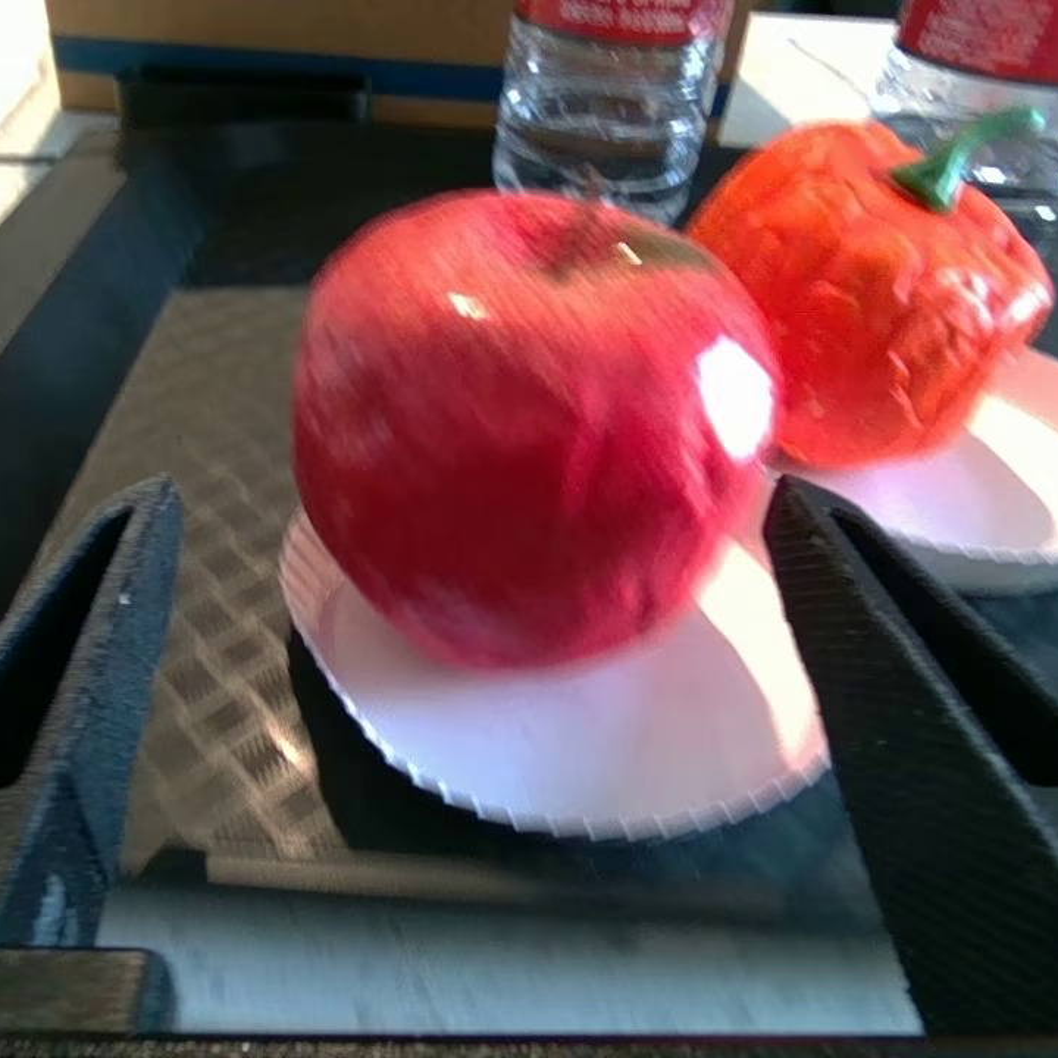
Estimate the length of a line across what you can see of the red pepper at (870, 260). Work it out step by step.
Real size ~ 7.4 cm
Endpoints: (812, 124), (949, 443)
Size in the image = sqrt((949 - 812)**2 + (443 - 124)**2) = 347 px
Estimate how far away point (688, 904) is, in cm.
14.0
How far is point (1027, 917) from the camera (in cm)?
6.9
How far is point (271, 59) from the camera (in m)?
0.378
